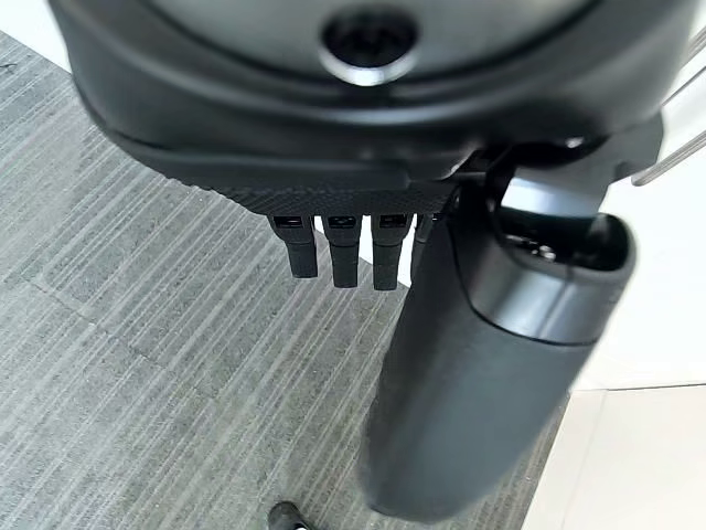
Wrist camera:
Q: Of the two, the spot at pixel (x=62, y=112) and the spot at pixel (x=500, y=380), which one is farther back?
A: the spot at pixel (x=62, y=112)
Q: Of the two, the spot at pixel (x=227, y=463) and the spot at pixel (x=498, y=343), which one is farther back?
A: the spot at pixel (x=227, y=463)
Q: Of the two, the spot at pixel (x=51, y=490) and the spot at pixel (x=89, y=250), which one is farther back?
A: the spot at pixel (x=89, y=250)
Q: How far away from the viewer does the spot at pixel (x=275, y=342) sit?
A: ~0.607 meters
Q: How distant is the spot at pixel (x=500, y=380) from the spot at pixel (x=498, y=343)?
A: ~0.009 meters
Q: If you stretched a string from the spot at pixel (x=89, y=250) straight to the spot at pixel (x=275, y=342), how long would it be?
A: ~0.368 meters
